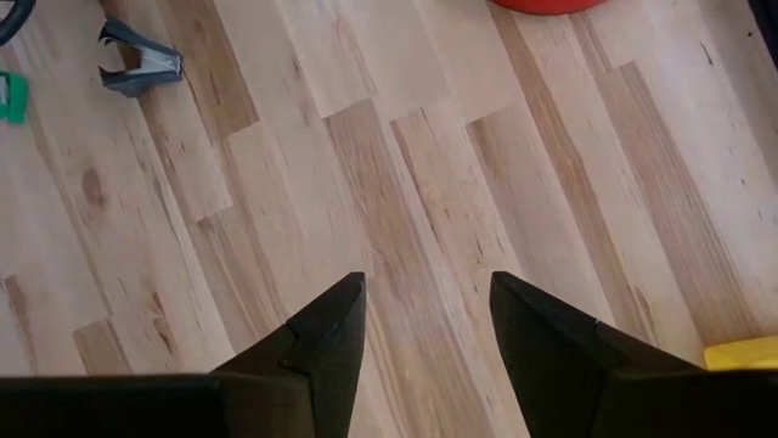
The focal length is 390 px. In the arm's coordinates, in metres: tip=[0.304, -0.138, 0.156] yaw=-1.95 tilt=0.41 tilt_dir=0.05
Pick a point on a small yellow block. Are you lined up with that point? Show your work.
Small yellow block: pixel (747, 354)
Where the gripper would land: (455, 249)
Error right in the picture ≈ 0.174 m
Error up in the picture ≈ -0.060 m
Picture right, in the arm's axes = (cos(yaw), sin(yaw)) = (cos(-1.95), sin(-1.95)) = (-0.370, -0.929)
Picture up, in the arm's axes = (-sin(yaw), cos(yaw)) = (0.929, -0.370)
Move = error right × picture right + error up × picture up = 0.174 × (-0.370, -0.929) + (-0.060) × (0.929, -0.370) = (-0.120, -0.139) m
Goal = tip + move = (0.304, -0.138) + (-0.120, -0.139) = (0.184, -0.277) m
Length of the move = √((-0.120)² + (-0.139)²) = 0.184 m
Lined up (within 0.02 m)? 0.184 ≥ 0.02, so no
